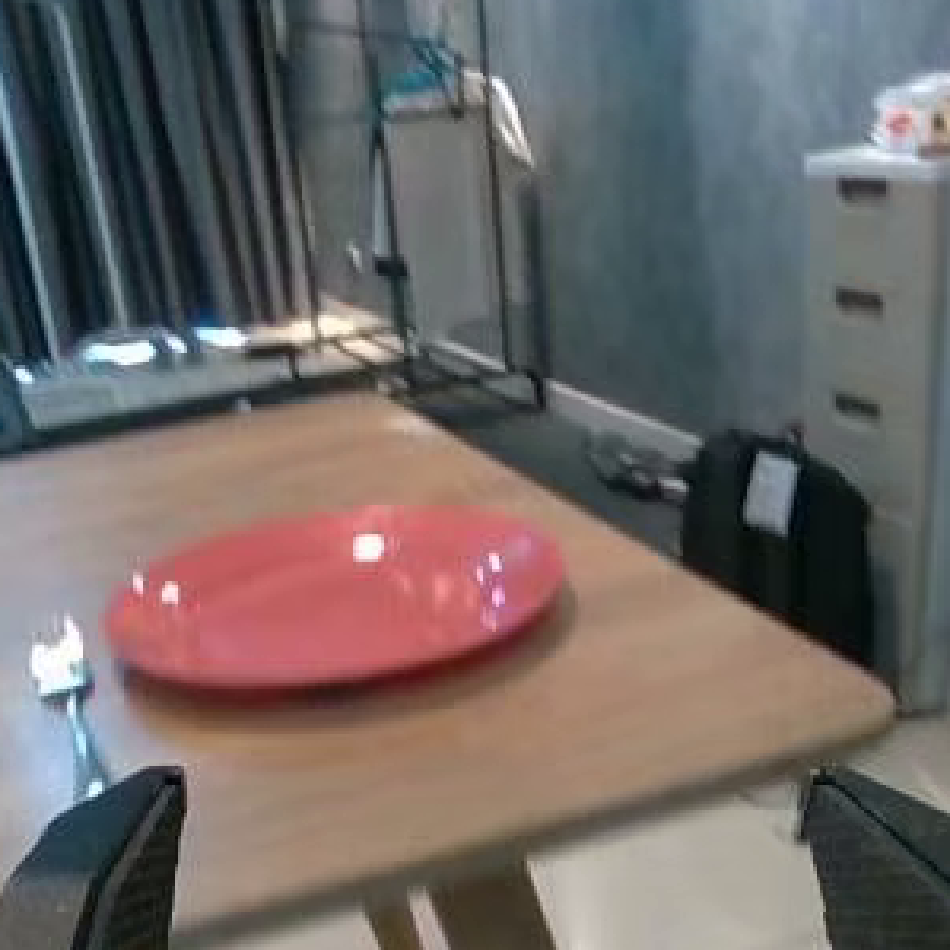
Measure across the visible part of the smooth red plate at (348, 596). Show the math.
Actual size ≈ 19.5 cm
Edges: (110, 630), (563, 566)
Size in pixels = √((563 − 110)² + (630 − 566)²) = 457 px
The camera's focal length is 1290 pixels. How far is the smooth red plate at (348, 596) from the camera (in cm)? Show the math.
Distance = focal length × actual size ÷ size in pixels = 1290 × 19.5 ÷ 457 = 55.0 cm
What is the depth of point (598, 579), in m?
0.55
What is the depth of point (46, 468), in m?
0.90
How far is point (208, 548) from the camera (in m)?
0.61
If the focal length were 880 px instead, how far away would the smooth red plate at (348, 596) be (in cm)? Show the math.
Distance = focal length × actual size ÷ size in pixels = 880 × 19.5 ÷ 457 = 37.5 cm
